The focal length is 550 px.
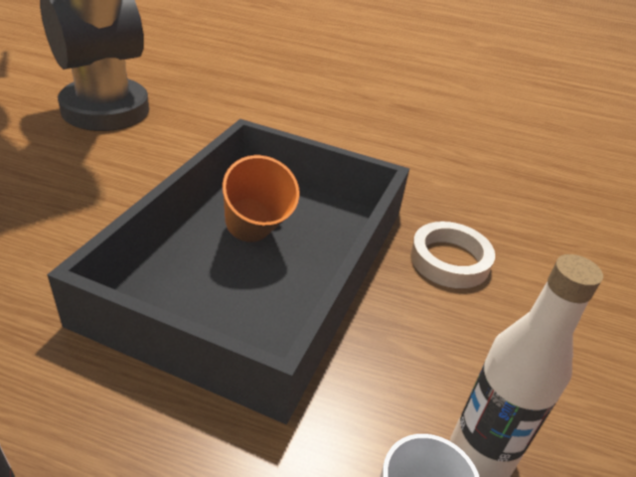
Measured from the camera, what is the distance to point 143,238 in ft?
2.119

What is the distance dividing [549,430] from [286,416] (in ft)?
0.839

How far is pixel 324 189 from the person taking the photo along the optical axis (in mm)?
808

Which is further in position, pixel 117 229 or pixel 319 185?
pixel 319 185

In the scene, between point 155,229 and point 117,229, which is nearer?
point 117,229

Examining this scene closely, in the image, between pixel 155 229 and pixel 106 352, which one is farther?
pixel 155 229

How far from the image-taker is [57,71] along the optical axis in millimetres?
1046

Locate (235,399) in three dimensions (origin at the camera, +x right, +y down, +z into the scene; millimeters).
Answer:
(-79, 153, 526)

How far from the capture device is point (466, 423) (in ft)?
1.549

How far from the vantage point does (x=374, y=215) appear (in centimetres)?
65.7

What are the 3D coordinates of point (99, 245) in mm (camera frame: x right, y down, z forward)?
(-226, 8, 573)

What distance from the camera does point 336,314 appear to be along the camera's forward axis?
0.575 meters

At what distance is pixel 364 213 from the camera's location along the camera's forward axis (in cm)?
78.1

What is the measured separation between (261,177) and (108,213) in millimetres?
216

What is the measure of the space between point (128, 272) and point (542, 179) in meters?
0.658

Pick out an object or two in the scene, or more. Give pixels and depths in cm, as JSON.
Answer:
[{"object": "bottle", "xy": [526, 372], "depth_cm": 40.1}, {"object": "cup", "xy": [257, 197], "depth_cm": 72.2}]

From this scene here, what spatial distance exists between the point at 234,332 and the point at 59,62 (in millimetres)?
550

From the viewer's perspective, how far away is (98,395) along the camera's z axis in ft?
1.708
